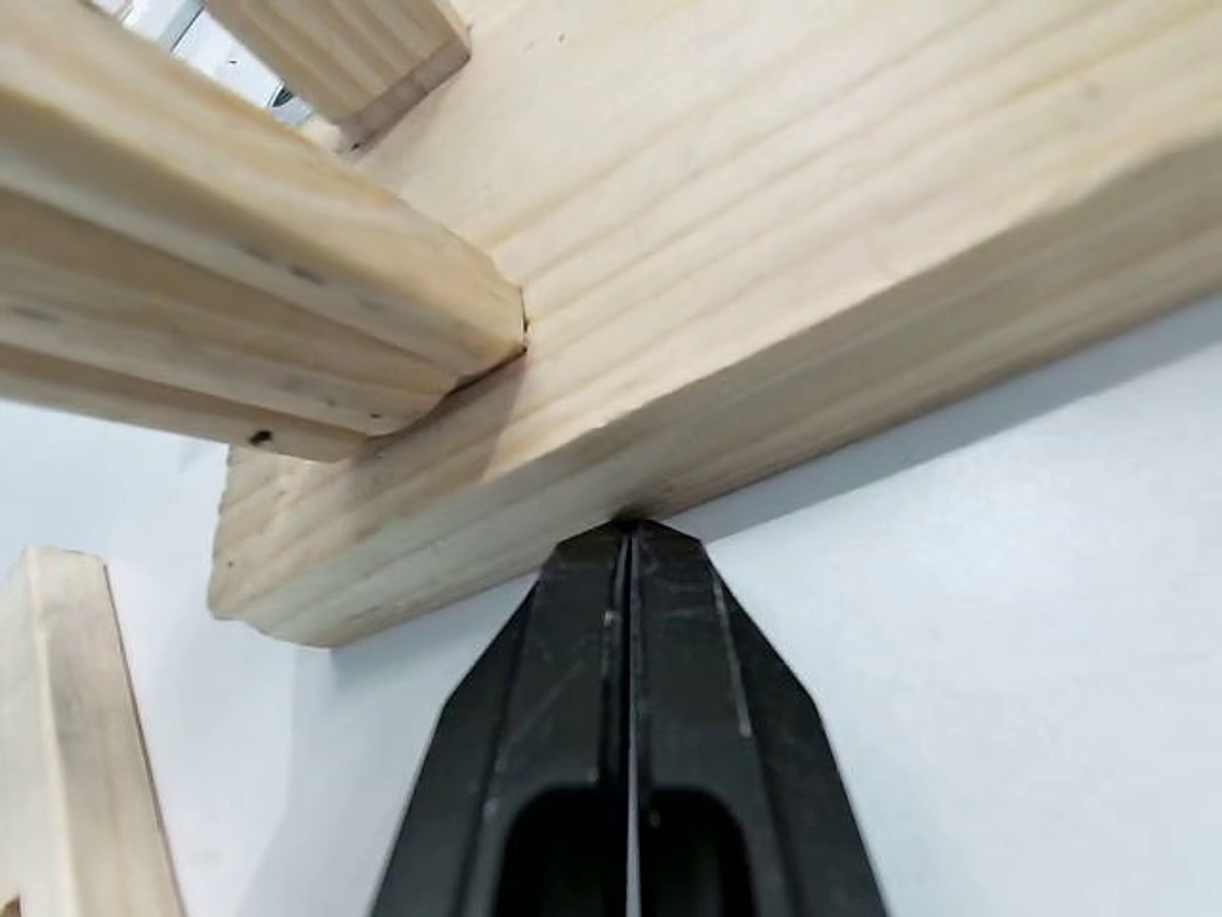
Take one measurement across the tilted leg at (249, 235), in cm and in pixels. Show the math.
Physical size ≈ 4.1 cm
Opposite edges: (209, 437), (273, 120)
Size in the image = sqrt((273 - 209)^2 + (437 - 120)^2) = 323 px
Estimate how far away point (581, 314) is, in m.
0.08
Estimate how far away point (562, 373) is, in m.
0.08
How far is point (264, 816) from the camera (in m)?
0.11
